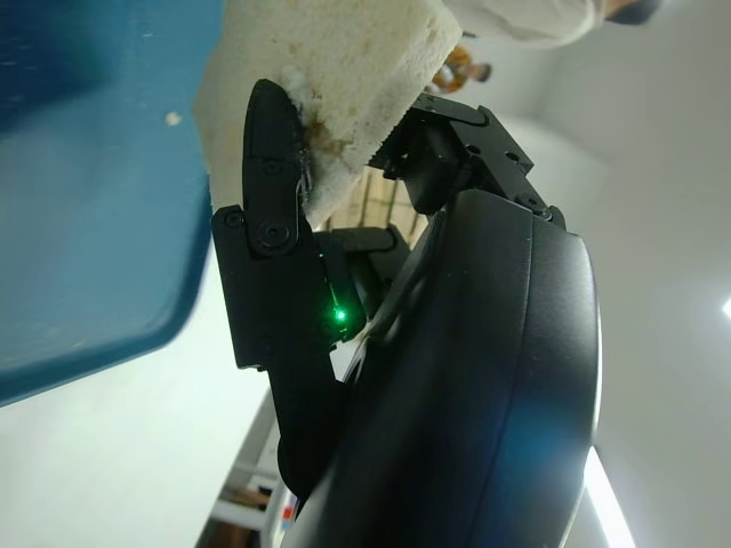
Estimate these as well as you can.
Distance of the point at <98, 411> from the lens?
A. 0.343 metres
B. 0.130 metres
C. 0.211 metres
D. 0.080 metres
=> C
What's the length of the vector from the point at <66, 160> to the point at <98, 411>?
A. 0.075 metres
B. 0.157 metres
C. 0.327 metres
D. 0.683 metres
=> B
Say how far the point at <40, 40> is from the point at <37, 295>.
A. 0.211 metres
B. 0.148 metres
C. 0.073 metres
D. 0.104 metres
=> D
